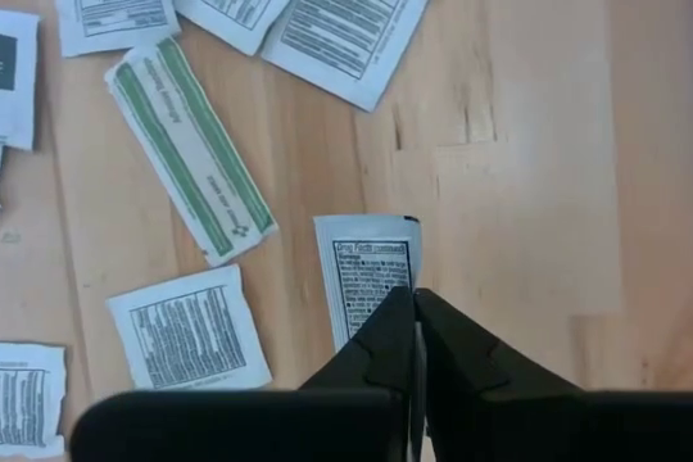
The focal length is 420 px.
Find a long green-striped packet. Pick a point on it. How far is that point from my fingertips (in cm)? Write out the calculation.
Where the fingertips would meet: pixel (413, 303), depth ≈ 10.9 cm
Long green-striped packet: pixel (157, 90), depth ≈ 16.2 cm
Forward = object depth - fingertip depth = 16.2 - 10.9 = 5.3 cm
Right of the fingertips ≈ -9.4 cm
Down from the fingertips ≈ -7.4 cm
Distance = √(forward² + right² + down²) = √(5.3² + (-9.4)² + (-7.4)²) = 13.1 cm
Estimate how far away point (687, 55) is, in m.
0.153
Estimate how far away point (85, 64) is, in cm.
16.3
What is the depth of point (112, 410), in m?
0.036
